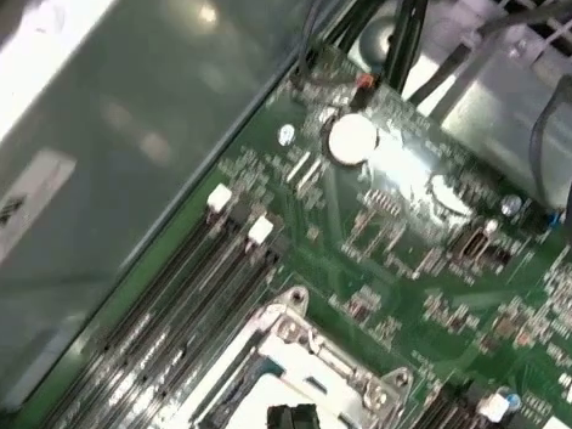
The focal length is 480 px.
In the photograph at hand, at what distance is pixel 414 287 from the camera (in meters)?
0.207

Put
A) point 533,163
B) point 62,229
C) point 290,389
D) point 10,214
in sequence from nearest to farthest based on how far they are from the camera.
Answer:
point 10,214 → point 62,229 → point 290,389 → point 533,163

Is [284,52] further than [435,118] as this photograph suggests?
No

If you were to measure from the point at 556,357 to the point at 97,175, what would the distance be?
0.651ft

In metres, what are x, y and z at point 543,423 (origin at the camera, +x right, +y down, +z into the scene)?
(0.109, 0.089, 0.204)

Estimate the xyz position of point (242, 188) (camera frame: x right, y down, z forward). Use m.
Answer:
(-0.019, -0.011, 0.207)

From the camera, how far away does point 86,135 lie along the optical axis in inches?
3.88

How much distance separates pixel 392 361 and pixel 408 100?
117 mm

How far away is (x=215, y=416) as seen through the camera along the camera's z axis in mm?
195

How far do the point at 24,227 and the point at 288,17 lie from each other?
11.4 cm

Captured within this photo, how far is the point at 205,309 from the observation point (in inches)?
7.90

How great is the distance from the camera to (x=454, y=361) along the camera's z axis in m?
0.205

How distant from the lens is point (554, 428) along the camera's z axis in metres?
0.204

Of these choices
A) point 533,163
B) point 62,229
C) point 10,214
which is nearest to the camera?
point 10,214

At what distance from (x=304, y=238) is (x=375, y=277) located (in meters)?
0.035

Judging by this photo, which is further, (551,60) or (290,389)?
(551,60)

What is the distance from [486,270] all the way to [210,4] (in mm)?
159

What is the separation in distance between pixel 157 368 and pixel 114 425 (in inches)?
1.19

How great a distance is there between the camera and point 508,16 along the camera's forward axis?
22.3 centimetres

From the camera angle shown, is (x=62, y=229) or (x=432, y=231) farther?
(x=432, y=231)

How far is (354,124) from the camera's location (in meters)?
0.207

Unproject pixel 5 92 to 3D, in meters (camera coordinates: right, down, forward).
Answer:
(-0.033, -0.014, 0.056)

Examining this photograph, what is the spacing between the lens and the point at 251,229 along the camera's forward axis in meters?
0.190
